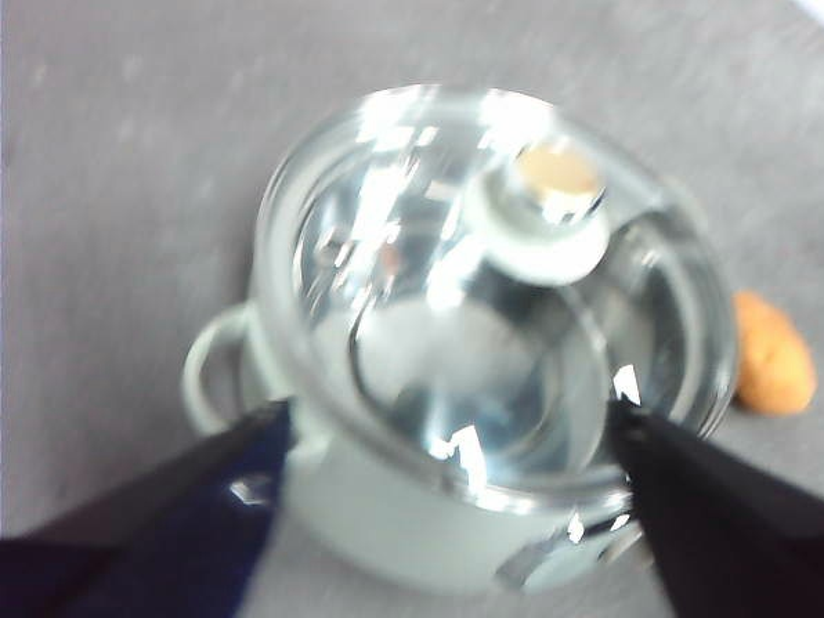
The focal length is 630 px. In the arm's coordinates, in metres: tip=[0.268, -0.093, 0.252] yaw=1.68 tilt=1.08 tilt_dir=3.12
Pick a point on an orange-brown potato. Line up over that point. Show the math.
Orange-brown potato: at (776, 375)
Going straight down, the gripper lands: below the image
Gap right in the image ≈ 0.268 m
Gap up in the image ≈ 0.164 m
Image right, in the arm's axes = (cos(yaw), sin(yaw)) = (cos(1.68), sin(1.68)) = (-0.109, 0.994)
Image up, in the arm's axes = (-sin(yaw), cos(yaw)) = (-0.994, -0.109)
Move = gap right · image right + gap up · image up = 0.268 · (-0.109, 0.994) + 0.164 · (-0.994, -0.109) = (-0.192, 0.249) m
New position = tip + move = (0.268, -0.093) + (-0.192, 0.249) = (0.076, 0.156) m
Distance to move = √((-0.192)² + 0.249²) = 0.314 m
Already lined up (within 0.02 m)? 0.314 ≥ 0.02, so no
